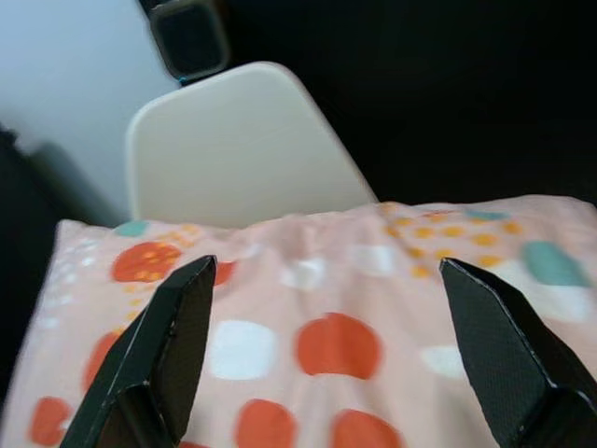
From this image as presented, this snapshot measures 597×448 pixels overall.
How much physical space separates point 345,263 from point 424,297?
2.88 inches

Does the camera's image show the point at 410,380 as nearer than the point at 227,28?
Yes

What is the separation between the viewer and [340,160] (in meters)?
0.443

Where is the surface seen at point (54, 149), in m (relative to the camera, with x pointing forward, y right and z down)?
(0.811, -0.526, -0.149)

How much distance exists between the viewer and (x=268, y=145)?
17.67 inches

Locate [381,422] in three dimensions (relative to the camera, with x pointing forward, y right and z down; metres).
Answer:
(0.241, 0.052, 0.130)

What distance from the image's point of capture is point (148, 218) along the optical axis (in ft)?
1.567

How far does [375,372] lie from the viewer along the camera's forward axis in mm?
262

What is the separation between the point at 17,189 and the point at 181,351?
87.8cm

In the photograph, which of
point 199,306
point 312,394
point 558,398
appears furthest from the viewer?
point 312,394

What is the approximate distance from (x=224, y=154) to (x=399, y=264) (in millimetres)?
252

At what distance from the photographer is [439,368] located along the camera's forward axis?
256 millimetres

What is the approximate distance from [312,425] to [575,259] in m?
0.239

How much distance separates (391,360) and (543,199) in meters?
0.232

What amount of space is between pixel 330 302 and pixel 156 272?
18.4 centimetres

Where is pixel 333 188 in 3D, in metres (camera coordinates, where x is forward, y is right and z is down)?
(0.454, 0.040, -0.037)

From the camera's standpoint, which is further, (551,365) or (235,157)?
(235,157)

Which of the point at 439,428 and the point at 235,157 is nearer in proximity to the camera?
the point at 439,428

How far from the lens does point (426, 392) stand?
9.76 inches

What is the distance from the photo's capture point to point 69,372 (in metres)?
0.341

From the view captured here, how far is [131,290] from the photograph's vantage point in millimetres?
368

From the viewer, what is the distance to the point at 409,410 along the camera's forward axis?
0.243 metres

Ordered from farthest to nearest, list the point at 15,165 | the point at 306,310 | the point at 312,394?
the point at 15,165
the point at 306,310
the point at 312,394
